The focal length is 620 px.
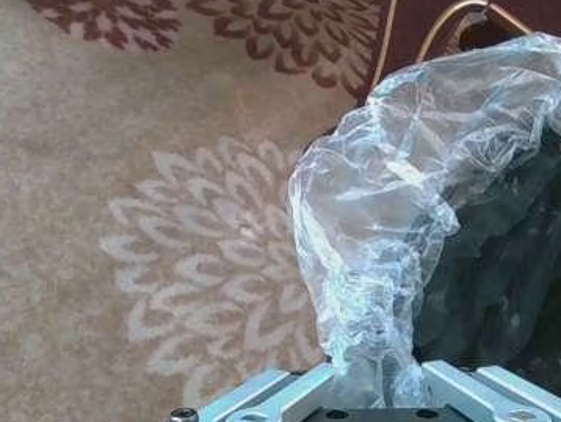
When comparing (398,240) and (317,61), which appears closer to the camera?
(398,240)

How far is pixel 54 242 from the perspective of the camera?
59.1 centimetres

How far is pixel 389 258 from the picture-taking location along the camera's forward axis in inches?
6.67

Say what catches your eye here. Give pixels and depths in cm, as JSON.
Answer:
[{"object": "liner", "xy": [459, 165], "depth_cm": 18.5}]

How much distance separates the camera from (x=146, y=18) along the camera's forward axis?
89.4 cm

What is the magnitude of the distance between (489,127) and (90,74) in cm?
66.1

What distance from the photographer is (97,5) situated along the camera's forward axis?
0.867m

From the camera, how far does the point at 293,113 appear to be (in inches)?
34.89

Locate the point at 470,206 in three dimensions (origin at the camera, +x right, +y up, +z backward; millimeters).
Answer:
(61, 1, -192)

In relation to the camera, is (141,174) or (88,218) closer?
(88,218)

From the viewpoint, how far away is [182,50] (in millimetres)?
879

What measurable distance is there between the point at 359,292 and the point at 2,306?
0.447 metres

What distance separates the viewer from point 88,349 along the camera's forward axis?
535mm

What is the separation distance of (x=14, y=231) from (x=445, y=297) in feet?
1.564

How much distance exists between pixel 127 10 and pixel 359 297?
819mm

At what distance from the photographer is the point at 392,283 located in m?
0.166

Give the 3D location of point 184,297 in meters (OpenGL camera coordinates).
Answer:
(-0.092, -0.083, -0.607)

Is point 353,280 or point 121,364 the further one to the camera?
point 121,364
